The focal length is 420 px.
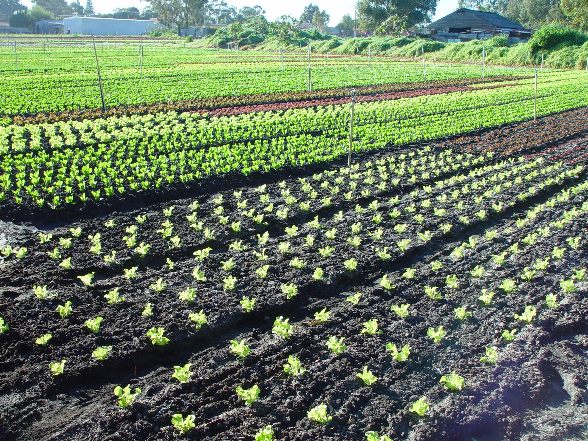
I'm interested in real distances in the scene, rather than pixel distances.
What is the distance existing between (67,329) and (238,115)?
13.5 metres

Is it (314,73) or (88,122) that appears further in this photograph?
(314,73)

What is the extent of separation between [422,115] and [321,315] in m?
14.5

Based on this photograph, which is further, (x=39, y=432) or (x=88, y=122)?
(x=88, y=122)

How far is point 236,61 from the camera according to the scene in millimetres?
41875

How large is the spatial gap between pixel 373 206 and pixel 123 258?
15.0ft

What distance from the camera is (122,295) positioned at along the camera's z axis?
5520mm

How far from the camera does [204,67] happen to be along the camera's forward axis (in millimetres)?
35844

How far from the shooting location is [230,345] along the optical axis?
474 cm

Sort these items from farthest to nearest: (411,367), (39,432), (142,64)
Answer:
(142,64) > (411,367) > (39,432)

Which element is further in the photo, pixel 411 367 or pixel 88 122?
pixel 88 122

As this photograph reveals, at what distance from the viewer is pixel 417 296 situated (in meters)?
5.54

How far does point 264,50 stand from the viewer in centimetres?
6178

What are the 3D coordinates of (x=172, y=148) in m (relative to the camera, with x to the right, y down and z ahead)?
(-3.47, -2.05, 12.09)

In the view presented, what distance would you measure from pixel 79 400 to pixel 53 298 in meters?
1.81

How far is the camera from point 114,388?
4.17 m

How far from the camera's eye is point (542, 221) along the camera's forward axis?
7688 mm

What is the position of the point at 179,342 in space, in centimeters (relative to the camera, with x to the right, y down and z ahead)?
(-128, 137, 475)

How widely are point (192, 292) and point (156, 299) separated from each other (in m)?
0.48

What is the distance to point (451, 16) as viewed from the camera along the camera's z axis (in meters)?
60.8

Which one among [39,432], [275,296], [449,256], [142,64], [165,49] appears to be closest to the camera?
[39,432]

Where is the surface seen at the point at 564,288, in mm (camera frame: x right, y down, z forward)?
(3507, 877, 5500)

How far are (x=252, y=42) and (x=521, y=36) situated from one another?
38751 millimetres
